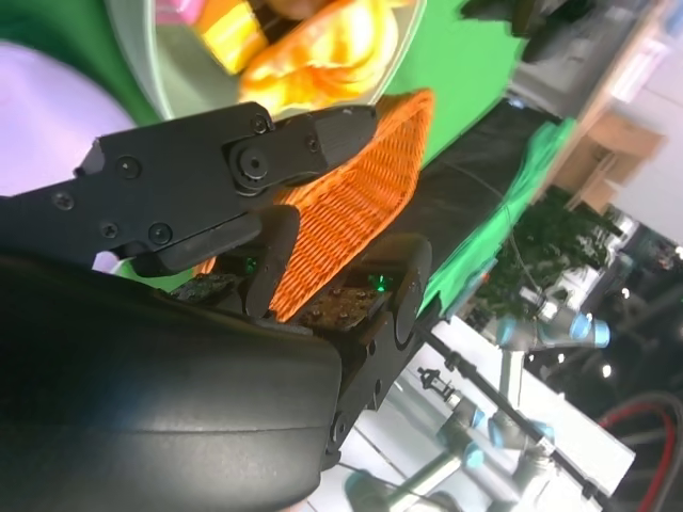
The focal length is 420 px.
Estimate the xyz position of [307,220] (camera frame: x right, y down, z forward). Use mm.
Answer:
(-46, -40, 481)

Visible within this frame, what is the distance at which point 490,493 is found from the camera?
1552mm

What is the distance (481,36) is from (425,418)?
1439 mm

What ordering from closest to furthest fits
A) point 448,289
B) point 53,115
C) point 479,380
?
1. point 53,115
2. point 479,380
3. point 448,289

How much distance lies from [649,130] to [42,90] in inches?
97.97

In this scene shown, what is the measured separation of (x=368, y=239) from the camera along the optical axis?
507mm

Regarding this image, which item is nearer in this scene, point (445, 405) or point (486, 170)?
point (486, 170)

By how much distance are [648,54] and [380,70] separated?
215.7 centimetres

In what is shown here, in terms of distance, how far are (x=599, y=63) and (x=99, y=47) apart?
2.222 m

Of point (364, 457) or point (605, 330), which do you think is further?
point (364, 457)

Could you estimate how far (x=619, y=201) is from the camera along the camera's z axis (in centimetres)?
240.8

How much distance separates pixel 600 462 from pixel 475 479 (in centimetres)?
64.4

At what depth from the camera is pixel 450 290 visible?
1459mm

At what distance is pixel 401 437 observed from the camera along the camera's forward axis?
182.4 centimetres

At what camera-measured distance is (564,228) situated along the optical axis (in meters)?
4.128

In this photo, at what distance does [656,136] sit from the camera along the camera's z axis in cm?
198.4

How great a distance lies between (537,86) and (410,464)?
6.302ft

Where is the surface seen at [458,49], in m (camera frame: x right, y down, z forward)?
(0.150, -0.278, 0.556)

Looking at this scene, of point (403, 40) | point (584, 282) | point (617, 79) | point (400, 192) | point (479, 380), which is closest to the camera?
point (403, 40)

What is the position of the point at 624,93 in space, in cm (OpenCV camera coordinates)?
(131.9, -76.9, 194.7)

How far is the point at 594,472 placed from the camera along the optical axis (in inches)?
69.65

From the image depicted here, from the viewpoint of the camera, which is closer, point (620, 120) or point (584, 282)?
point (620, 120)

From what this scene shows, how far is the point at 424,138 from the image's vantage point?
0.451 m
